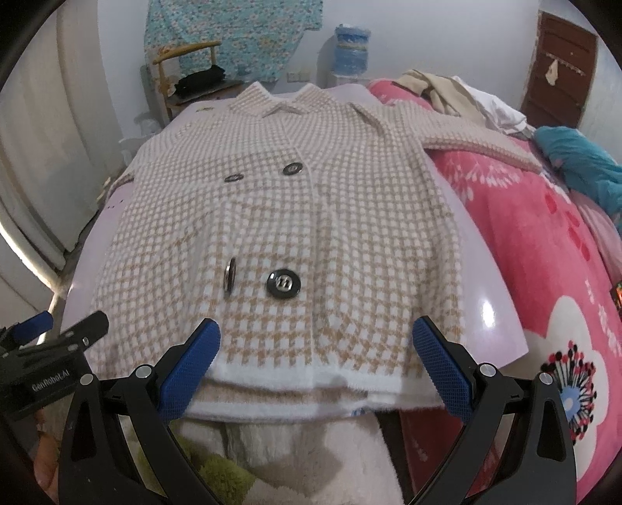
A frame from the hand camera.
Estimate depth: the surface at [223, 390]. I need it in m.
I'd say 0.144 m.

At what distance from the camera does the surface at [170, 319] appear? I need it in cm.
I'd say 17.5 cm.

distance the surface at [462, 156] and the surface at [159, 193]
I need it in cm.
Around 48.5 cm.

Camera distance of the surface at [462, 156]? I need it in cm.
Roughly 33.5 cm from the viewpoint.

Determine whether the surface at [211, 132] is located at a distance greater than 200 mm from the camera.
yes

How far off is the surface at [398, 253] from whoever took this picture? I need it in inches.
That's 9.0 in.

